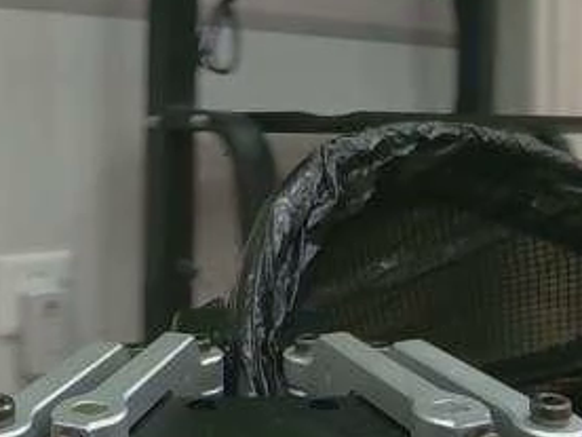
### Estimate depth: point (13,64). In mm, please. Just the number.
821

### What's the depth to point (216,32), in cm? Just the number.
88.1

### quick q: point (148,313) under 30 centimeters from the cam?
no

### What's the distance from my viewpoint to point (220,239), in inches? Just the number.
40.2

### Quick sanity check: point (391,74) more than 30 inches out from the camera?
yes

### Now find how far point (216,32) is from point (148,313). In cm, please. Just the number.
30.5

